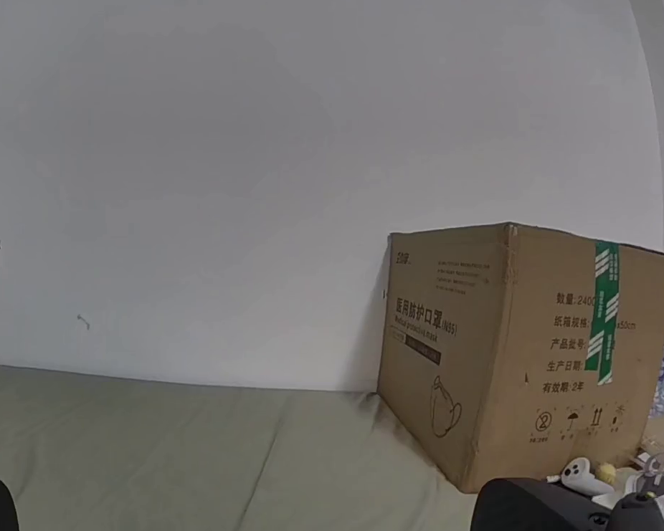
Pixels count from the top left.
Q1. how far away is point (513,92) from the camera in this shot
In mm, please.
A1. The camera sees point (513,92) at a depth of 1350 millimetres.

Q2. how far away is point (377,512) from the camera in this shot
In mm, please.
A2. The camera sees point (377,512) at a depth of 591 millimetres.

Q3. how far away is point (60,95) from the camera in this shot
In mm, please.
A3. The camera sees point (60,95) at a depth of 1025 millimetres.

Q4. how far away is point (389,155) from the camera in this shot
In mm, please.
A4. The camera sees point (389,155) at a depth of 1257 millimetres.

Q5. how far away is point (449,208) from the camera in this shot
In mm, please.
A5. The camera sees point (449,208) at a depth of 1307 millimetres.

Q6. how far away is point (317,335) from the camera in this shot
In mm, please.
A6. The camera sees point (317,335) at a depth of 1232 millimetres.

